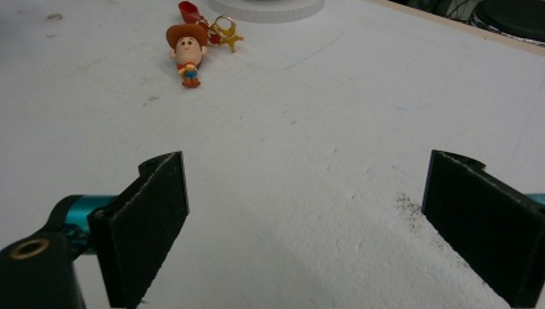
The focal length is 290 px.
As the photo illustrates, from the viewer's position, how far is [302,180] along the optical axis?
0.646 ft

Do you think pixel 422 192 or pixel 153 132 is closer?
pixel 422 192

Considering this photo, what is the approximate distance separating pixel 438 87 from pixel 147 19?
1.148 feet

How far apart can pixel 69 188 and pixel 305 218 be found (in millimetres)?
157

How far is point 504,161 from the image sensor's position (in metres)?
0.21

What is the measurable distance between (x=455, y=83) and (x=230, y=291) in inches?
10.86

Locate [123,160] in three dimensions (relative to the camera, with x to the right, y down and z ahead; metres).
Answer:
(-0.108, 0.004, 0.207)

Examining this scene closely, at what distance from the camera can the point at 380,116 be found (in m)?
0.24

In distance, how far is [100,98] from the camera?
10.04 inches

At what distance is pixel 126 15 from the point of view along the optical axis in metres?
0.37

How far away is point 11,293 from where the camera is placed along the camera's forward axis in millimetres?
47

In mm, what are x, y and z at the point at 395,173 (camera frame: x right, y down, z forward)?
(87, 14, 202)

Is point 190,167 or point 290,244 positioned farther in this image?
point 190,167

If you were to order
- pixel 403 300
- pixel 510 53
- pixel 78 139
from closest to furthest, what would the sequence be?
pixel 403 300
pixel 78 139
pixel 510 53

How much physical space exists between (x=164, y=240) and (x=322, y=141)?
160 mm

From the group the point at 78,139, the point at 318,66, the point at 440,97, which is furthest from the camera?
the point at 318,66

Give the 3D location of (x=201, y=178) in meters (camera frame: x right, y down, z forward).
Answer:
(-0.049, 0.017, 0.197)

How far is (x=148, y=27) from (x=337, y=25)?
233mm

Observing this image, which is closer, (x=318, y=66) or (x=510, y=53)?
(x=318, y=66)

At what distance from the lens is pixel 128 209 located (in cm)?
6.6

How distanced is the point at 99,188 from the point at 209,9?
0.29 m

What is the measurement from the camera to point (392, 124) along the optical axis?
0.774 feet

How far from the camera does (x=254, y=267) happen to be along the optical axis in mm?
157
